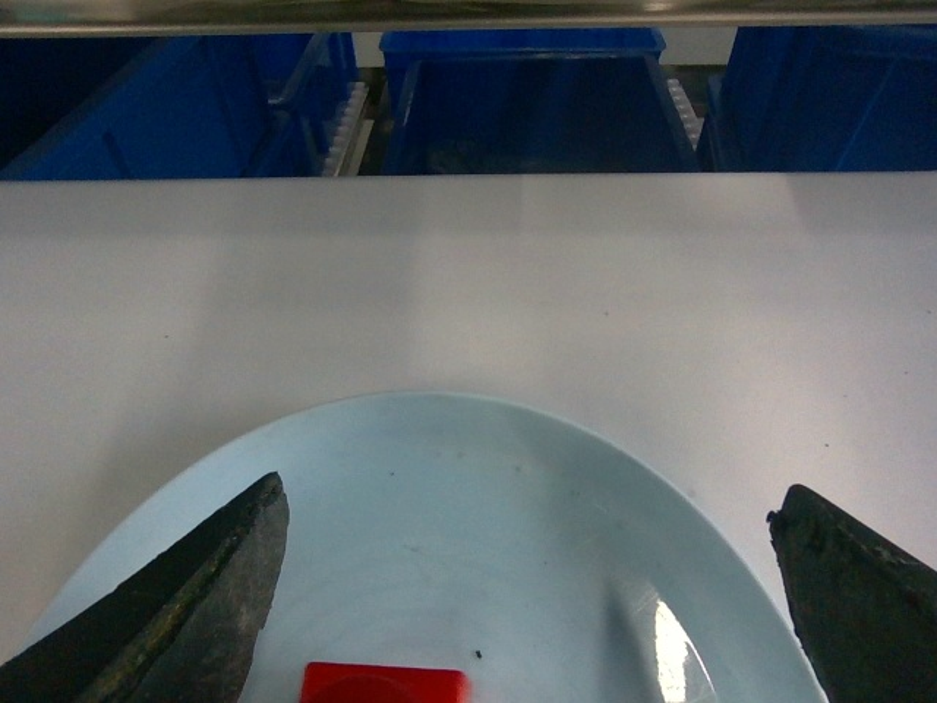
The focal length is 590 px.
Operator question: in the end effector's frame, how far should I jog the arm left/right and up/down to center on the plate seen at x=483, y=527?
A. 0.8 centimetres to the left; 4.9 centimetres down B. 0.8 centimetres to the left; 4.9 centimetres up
A. 0.8 centimetres to the left; 4.9 centimetres down

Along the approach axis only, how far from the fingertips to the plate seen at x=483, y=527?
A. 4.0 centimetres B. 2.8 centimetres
A. 4.0 centimetres

